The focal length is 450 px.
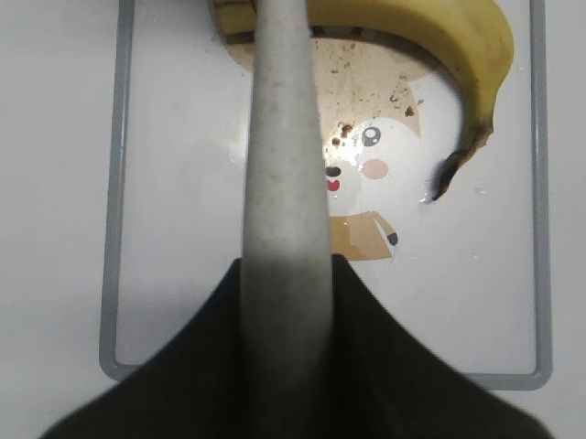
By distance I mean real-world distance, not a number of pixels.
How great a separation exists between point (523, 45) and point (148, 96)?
199 millimetres

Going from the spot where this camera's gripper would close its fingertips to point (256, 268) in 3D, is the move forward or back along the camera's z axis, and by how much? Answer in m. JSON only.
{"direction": "back", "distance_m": 0.030}

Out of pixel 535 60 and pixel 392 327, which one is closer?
pixel 392 327

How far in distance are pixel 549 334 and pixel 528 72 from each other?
13.6cm

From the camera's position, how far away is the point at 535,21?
238mm

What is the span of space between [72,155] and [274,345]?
0.20m

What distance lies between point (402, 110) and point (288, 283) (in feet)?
0.56

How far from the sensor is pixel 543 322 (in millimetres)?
232

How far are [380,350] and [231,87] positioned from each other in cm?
18.9

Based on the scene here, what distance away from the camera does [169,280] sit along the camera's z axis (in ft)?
0.77

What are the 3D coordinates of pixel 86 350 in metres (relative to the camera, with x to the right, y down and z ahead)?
(-0.109, 0.078, 0.237)

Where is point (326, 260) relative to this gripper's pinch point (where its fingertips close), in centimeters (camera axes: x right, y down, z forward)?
(0.8, -1.3, -2.4)

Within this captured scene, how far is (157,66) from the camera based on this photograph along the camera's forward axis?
0.24 meters

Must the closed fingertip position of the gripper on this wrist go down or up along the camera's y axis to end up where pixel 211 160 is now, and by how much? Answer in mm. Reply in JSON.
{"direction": "up", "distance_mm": 48}

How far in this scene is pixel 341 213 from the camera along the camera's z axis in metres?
0.23

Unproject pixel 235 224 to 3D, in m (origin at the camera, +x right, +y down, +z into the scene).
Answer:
(-0.031, 0.011, 0.234)

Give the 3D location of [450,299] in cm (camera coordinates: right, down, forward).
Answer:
(8.0, 5.0, 23.2)

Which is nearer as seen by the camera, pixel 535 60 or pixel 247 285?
pixel 247 285

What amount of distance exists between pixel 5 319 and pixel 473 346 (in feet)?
0.80

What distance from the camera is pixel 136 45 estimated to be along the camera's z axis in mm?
240

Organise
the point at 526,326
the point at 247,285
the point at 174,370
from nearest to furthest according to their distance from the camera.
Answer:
the point at 174,370, the point at 247,285, the point at 526,326

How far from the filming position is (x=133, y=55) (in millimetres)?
240

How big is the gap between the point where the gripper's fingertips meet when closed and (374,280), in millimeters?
120

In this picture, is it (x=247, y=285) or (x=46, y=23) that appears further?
(x=46, y=23)

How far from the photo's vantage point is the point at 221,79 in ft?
0.78

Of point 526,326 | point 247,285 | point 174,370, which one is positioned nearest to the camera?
point 174,370

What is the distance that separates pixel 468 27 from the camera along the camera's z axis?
0.21 meters
